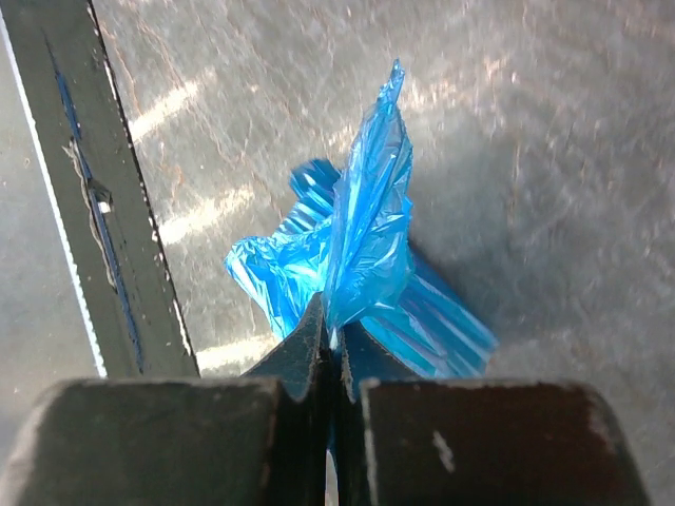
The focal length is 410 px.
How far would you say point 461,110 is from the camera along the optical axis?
200mm

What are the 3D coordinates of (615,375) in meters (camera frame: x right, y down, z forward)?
(0.124, 0.054, 0.181)

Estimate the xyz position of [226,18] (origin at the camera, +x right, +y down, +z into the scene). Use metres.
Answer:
(-0.070, -0.151, 0.262)

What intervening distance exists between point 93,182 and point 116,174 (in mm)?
31

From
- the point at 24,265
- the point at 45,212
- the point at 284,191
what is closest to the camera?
the point at 284,191

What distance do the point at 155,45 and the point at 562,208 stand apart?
28.8 cm

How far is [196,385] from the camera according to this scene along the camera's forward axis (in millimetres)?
34

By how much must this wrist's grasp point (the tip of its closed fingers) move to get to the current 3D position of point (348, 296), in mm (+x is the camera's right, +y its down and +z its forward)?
(6, -4, -19)

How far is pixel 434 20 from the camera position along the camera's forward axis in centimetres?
20.1

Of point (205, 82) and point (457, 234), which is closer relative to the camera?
point (457, 234)

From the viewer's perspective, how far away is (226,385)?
3.4 centimetres

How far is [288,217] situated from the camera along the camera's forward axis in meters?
0.252

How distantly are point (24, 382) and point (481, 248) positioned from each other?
50.2 cm

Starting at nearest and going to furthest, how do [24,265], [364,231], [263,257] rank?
[364,231] → [263,257] → [24,265]

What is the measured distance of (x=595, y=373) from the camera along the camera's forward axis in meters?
0.185

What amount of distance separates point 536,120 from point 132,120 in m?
0.285

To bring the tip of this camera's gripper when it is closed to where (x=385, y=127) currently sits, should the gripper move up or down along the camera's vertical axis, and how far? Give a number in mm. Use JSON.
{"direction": "up", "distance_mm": 59}

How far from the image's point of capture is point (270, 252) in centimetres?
17.4

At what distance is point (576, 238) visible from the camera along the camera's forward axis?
18.2 centimetres

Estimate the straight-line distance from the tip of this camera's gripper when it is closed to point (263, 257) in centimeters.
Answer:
4.2

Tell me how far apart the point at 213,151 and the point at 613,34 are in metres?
0.228

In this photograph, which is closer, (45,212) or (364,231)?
(364,231)

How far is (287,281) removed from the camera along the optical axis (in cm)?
17.0

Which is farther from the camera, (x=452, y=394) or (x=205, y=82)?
(x=205, y=82)

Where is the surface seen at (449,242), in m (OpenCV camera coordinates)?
(0.058, -0.006, 0.210)

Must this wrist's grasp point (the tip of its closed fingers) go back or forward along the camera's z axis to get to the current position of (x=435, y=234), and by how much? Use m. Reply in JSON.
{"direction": "forward", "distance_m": 0.064}

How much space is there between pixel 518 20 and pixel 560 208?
8.6 cm
